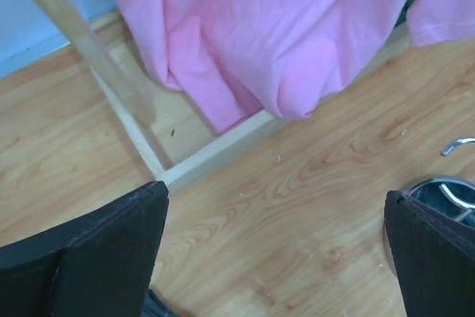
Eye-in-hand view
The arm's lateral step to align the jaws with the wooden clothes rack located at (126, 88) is six inches to the left.
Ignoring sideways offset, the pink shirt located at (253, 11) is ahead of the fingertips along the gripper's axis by thirteen inches.
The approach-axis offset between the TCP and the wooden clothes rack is eight inches.
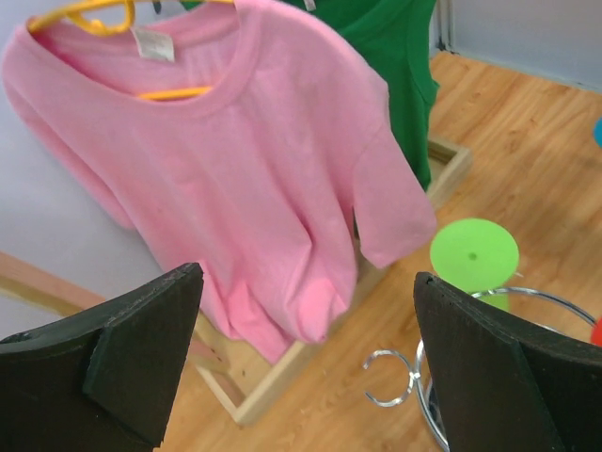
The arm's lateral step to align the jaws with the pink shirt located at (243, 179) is three inches to the left.
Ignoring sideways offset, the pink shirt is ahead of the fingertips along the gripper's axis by nine inches.
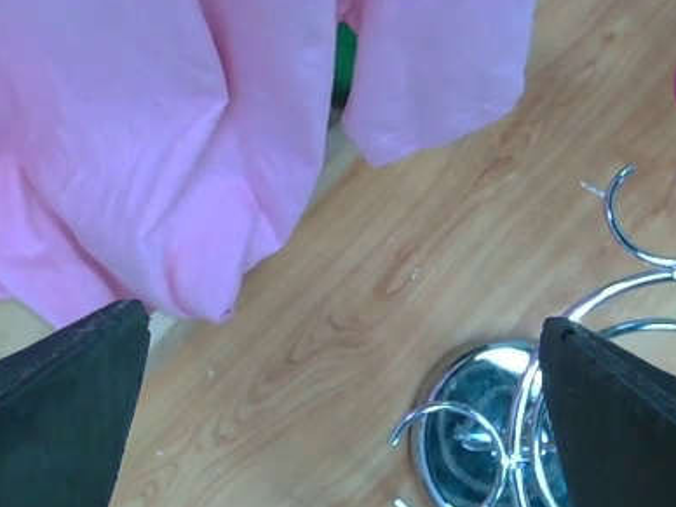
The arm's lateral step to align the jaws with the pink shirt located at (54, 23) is six inches to the left.
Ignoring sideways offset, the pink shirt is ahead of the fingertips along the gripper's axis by eight inches.
